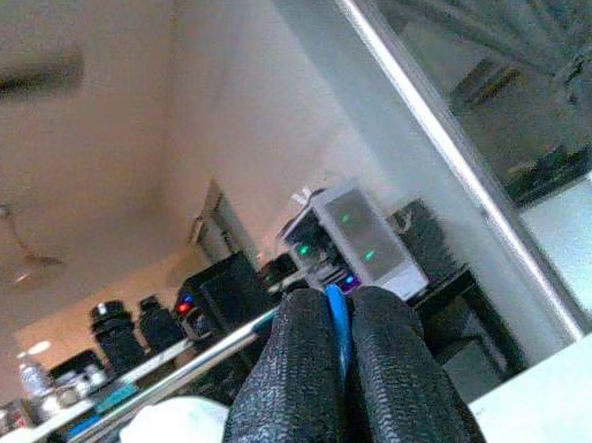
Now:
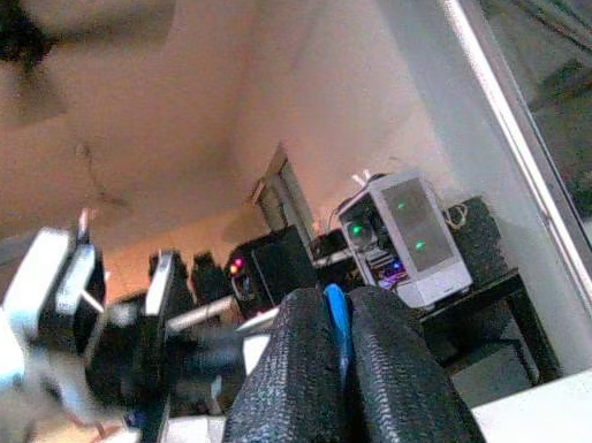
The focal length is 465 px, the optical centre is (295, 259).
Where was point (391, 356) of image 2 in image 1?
on the gripper
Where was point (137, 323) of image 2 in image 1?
moved
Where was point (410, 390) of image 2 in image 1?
on the gripper
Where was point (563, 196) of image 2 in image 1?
[494, 189]
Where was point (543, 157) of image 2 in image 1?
[470, 154]
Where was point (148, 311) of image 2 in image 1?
moved
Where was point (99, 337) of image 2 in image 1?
moved
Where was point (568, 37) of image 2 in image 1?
[474, 37]
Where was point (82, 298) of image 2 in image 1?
moved
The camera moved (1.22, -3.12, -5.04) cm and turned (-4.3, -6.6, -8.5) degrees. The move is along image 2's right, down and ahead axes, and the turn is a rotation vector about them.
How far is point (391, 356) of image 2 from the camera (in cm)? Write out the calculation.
Match in image 1: it moves with the camera, so can't triangulate
Depth by eye: about 6.8 cm
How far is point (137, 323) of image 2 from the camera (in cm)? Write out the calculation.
Match in image 1: it moved, so can't triangulate
Depth by eye: about 25.8 cm
